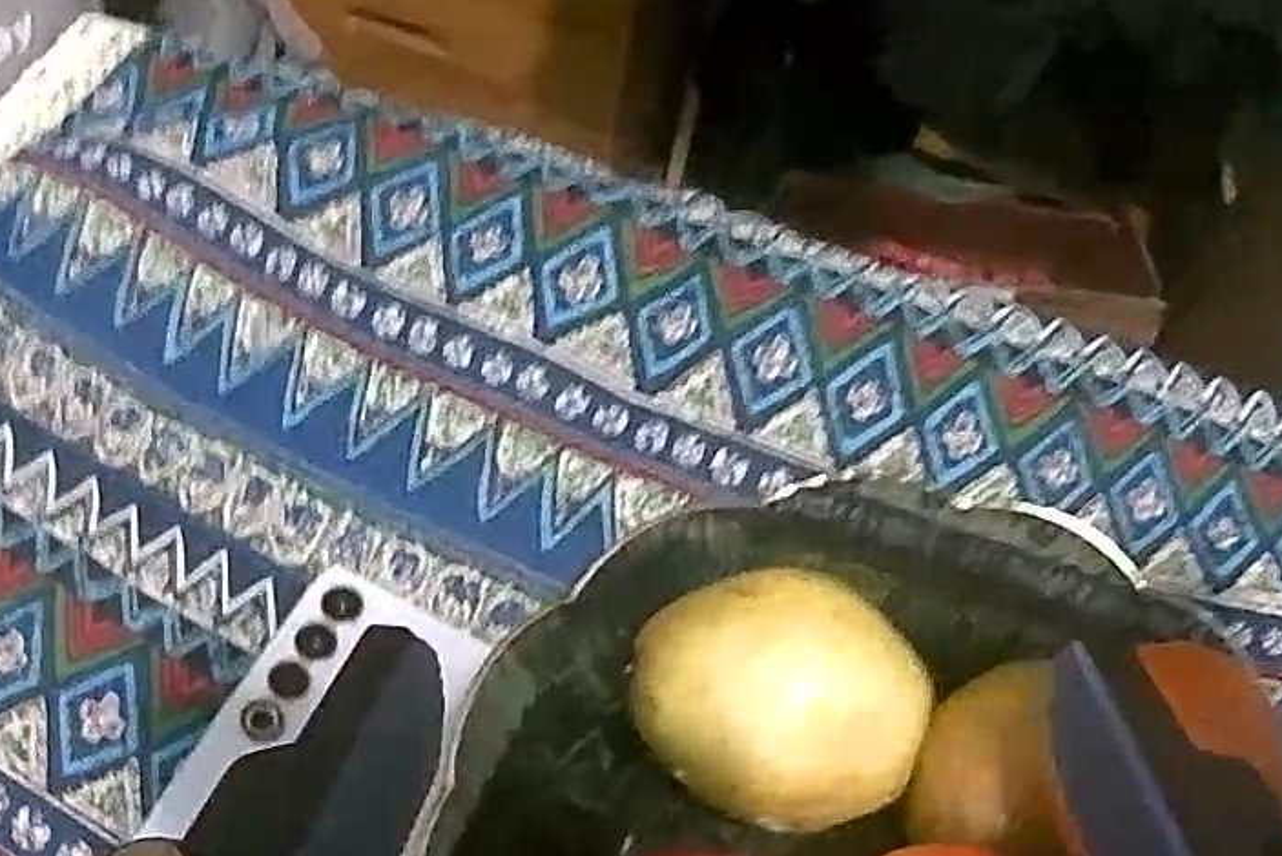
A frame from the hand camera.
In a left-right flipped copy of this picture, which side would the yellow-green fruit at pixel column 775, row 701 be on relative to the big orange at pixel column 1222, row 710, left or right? Right
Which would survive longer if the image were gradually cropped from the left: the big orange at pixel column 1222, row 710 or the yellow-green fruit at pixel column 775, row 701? The big orange
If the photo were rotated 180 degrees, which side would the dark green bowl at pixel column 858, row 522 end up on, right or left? Left
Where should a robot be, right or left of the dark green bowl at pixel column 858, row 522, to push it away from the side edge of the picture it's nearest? Right
